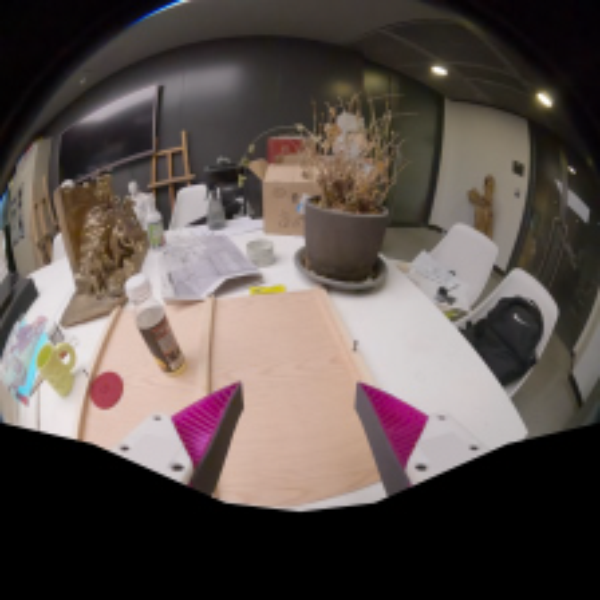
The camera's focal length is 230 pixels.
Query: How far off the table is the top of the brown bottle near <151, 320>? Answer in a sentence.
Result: It reaches 18.3cm.
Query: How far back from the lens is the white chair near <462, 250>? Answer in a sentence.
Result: I'd estimate 114.0cm.
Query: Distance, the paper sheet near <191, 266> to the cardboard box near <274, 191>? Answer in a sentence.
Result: That's roughly 40.4cm.
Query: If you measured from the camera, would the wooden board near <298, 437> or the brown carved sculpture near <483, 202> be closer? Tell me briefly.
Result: The wooden board.
